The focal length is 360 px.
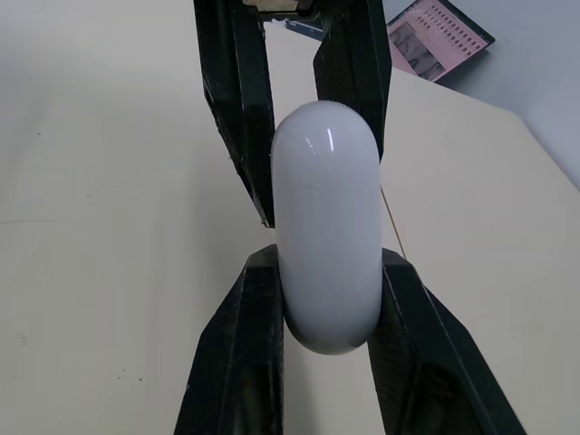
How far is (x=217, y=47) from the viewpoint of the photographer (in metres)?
0.083

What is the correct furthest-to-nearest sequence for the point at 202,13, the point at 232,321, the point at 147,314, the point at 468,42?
the point at 468,42, the point at 147,314, the point at 202,13, the point at 232,321

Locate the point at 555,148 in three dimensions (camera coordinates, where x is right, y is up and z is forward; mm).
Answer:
(462, 126, 611)

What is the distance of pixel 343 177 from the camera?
0.065 m

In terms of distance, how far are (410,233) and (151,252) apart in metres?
0.217

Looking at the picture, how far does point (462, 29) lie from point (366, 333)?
37.71 inches

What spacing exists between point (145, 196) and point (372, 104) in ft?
0.580

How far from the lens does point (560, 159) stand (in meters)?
0.599

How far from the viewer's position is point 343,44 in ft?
0.309

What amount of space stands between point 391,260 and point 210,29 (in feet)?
0.225

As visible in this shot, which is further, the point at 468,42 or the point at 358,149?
the point at 468,42

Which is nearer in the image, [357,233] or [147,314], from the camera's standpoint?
[357,233]

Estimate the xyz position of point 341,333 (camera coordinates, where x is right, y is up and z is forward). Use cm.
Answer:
(0.9, -2.2, 6.8)

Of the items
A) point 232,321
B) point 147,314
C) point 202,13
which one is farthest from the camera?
point 147,314

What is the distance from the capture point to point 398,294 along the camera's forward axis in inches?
2.64

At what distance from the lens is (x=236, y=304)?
0.067 meters

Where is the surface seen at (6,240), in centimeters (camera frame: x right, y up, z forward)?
(-14.5, -1.0, 17.5)

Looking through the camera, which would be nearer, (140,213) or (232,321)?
(232,321)

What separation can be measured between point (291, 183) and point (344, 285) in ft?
0.071

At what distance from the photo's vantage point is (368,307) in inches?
2.71

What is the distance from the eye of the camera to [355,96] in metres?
0.092

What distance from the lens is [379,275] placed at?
0.071 m

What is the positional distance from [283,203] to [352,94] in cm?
4.3
